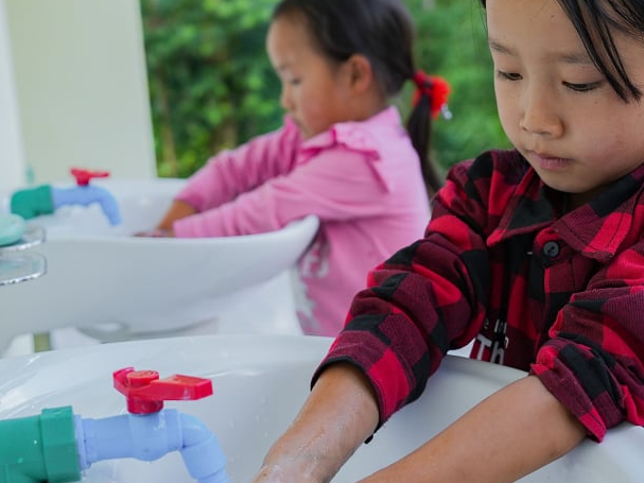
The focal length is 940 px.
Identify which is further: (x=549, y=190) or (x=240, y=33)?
(x=240, y=33)

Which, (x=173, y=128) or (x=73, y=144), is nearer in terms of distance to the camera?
(x=73, y=144)

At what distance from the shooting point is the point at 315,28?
151 centimetres

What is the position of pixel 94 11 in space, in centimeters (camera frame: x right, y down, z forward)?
(-62, -62, 252)

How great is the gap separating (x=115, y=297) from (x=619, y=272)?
0.55 metres

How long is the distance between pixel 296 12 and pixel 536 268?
85 centimetres

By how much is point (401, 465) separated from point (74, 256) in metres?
0.49

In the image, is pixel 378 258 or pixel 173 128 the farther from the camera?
pixel 173 128

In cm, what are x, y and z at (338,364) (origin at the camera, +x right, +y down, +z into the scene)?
(1, 9, 71)

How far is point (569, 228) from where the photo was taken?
2.55 ft

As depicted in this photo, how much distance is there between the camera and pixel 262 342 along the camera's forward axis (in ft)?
2.54

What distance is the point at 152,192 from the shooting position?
57.4 inches

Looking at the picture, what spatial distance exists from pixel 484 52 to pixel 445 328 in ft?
14.1

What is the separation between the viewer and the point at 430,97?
1546 mm

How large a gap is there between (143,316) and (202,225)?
270 mm

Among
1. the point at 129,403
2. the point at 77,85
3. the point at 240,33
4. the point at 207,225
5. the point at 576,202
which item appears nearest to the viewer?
the point at 129,403

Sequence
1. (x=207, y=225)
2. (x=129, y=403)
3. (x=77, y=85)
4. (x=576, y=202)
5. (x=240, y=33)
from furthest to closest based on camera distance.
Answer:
(x=240, y=33), (x=77, y=85), (x=207, y=225), (x=576, y=202), (x=129, y=403)

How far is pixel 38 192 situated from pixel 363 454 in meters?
0.56

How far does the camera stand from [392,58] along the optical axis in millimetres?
1570

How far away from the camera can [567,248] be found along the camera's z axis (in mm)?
787

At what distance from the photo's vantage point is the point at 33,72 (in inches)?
99.2

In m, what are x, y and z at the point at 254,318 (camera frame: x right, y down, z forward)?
(-0.12, 0.14, 1.67)

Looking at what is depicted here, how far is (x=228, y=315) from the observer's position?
5.09 feet
